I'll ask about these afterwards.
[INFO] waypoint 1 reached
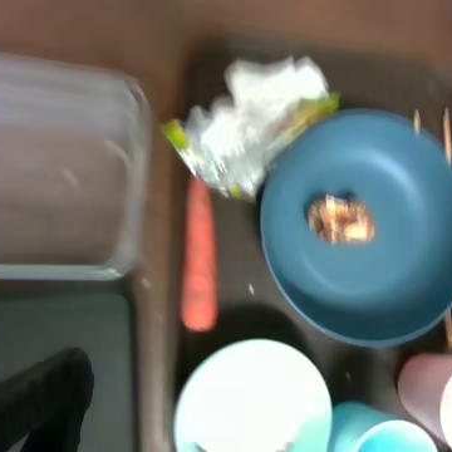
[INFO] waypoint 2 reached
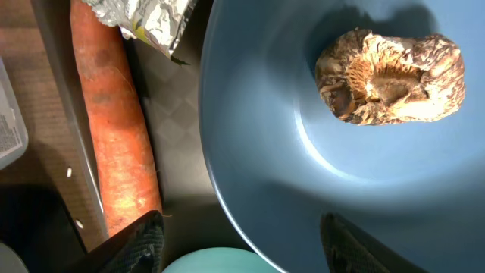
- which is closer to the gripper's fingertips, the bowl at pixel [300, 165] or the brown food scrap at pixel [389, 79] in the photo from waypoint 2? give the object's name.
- the bowl
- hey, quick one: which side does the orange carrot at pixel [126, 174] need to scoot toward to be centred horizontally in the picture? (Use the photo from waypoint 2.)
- right
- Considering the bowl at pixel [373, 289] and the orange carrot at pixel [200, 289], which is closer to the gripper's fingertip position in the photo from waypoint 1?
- the orange carrot
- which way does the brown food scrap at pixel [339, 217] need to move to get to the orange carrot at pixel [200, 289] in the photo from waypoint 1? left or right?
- left
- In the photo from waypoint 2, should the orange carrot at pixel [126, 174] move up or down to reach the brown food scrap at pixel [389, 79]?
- up
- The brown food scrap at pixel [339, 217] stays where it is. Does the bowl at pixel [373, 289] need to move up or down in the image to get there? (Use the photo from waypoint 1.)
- up
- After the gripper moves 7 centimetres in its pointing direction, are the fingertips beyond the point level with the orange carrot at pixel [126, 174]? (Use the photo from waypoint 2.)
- yes
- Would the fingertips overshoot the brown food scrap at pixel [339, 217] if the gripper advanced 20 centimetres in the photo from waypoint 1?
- no
